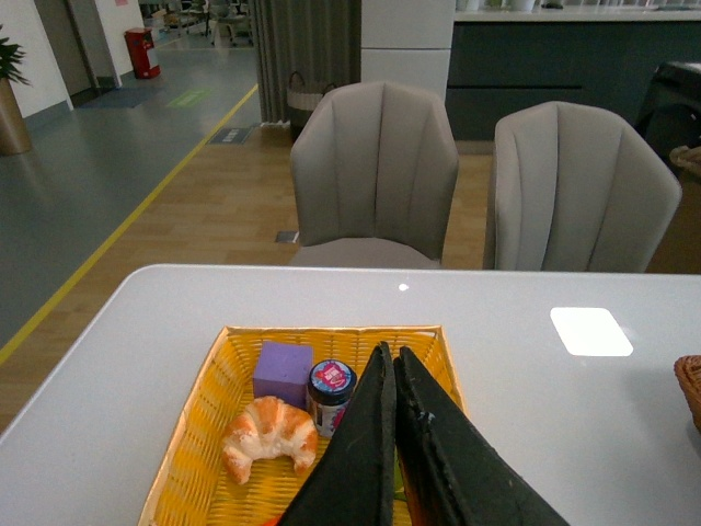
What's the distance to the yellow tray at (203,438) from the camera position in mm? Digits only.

427

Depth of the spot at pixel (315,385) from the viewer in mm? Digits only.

420

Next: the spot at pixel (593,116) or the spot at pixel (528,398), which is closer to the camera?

spot at pixel (528,398)

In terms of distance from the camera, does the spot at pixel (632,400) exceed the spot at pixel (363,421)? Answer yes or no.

Yes

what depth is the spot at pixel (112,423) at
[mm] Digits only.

502

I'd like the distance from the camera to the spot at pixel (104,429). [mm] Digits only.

495

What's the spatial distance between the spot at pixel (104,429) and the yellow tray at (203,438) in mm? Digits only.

154

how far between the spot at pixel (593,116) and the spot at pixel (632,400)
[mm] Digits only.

737

